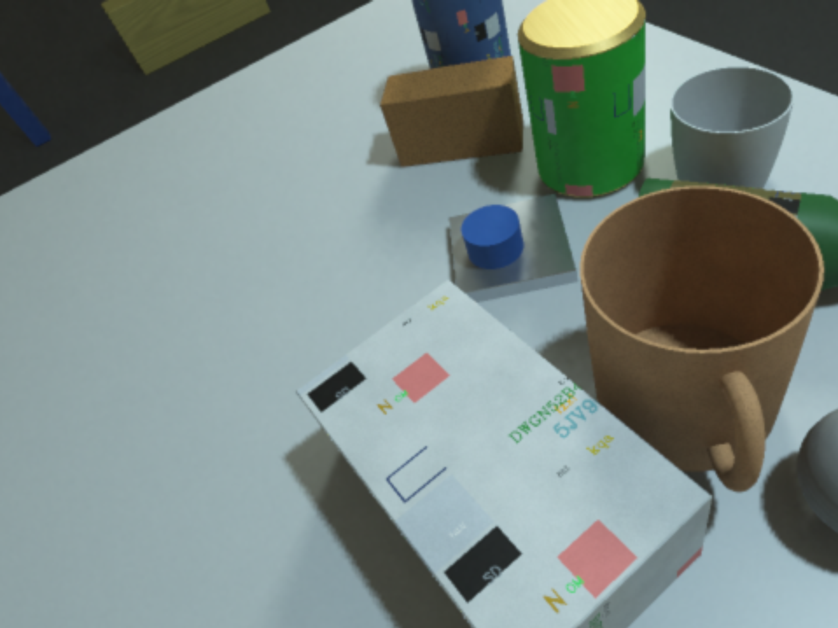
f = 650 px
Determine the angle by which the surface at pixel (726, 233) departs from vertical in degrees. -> 1
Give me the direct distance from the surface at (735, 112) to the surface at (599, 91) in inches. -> 4.1
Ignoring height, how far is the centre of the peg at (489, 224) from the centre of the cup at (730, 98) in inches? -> 6.1
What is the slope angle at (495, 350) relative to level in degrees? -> 0
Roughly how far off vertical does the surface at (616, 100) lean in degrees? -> 0
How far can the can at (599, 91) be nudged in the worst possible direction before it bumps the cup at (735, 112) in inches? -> 0.7
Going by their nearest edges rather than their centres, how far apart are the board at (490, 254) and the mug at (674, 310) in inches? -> 2.1
